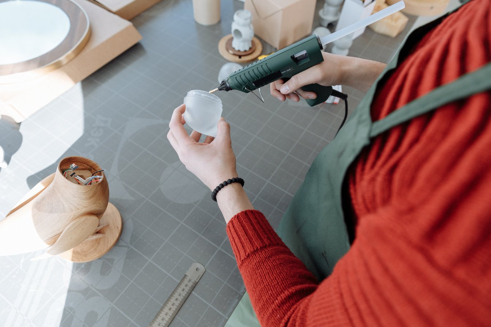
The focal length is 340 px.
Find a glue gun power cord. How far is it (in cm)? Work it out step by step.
Pixel: (345, 106)
Edge pixels: (335, 137), (340, 92)
Size in pixels = √((340 - 335)² + (137 - 92)²) = 45 px
Physical size ≈ 10.3 cm
Depth = focal length × physical size / size in pixels = 340 × 10.3 / 45 = 77.8 cm
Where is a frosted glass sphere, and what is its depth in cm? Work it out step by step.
Pixel: (202, 111)
Edge pixels: (195, 89), (210, 135)
Size in pixels = √((210 - 195)² + (135 - 89)²) = 48 px
Physical size ≈ 9.2 cm
Depth = focal length × physical size / size in pixels = 340 × 9.2 / 48 = 65.2 cm
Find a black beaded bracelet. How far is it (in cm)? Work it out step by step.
Pixel: (225, 185)
Edge pixels: (211, 194), (240, 178)
Size in pixels = √((240 - 211)² + (194 - 178)²) = 33 px
Physical size ≈ 5.3 cm
Depth = focal length × physical size / size in pixels = 340 × 5.3 / 33 = 54.6 cm
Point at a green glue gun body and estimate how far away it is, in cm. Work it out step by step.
Pixel: (281, 69)
Edge pixels: (218, 87), (323, 61)
Size in pixels = √((323 - 218)² + (87 - 61)²) = 108 px
Physical size ≈ 19.8 cm
Depth = focal length × physical size / size in pixels = 340 × 19.8 / 108 = 62.3 cm
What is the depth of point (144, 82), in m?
1.09
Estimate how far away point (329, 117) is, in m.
1.03
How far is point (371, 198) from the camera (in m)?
0.33
